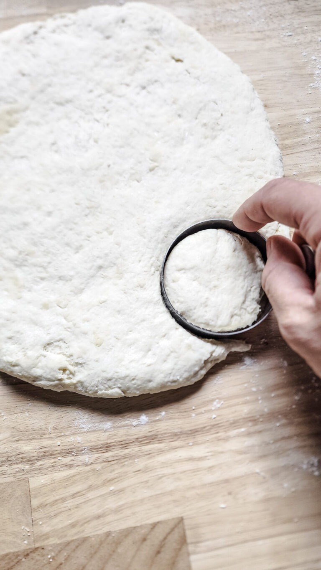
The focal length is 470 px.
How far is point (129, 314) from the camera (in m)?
0.252
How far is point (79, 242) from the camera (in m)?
0.256
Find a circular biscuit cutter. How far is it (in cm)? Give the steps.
Pixel: (263, 296)
Edge pixels: (167, 308), (307, 244)
Apparent size = √((307 - 167)² + (308 - 244)²) = 154 px
Actual size ≈ 8.4 cm
Distance = focal length × actual size / apparent size = 470 × 8.4 / 154 = 25.6 cm
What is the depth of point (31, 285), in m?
0.253
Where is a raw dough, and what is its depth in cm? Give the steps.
Pixel: (215, 280)
Edge pixels: (188, 236), (243, 327)
Apparent size = √((243 - 188)² + (327 - 236)²) = 106 px
Actual size ≈ 5.7 cm
Distance = focal length × actual size / apparent size = 470 × 5.7 / 106 = 25.3 cm
